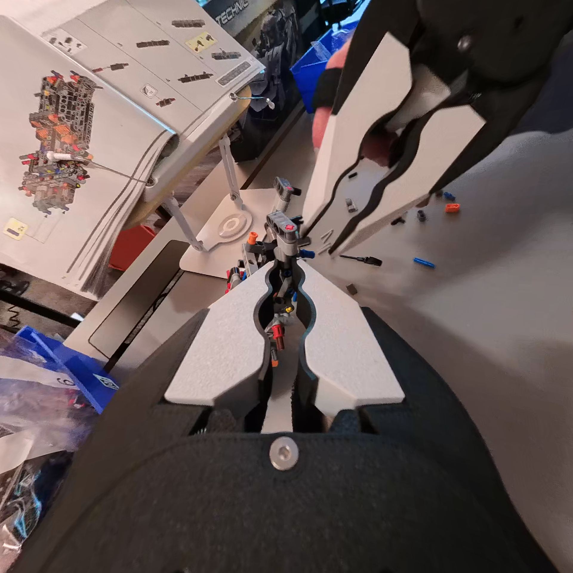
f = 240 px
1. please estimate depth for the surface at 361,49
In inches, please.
4.5 inches
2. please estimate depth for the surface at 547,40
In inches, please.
4.3 inches
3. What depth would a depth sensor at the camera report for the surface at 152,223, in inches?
91.0 inches
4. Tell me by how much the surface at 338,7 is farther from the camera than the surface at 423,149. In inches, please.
88.7 inches
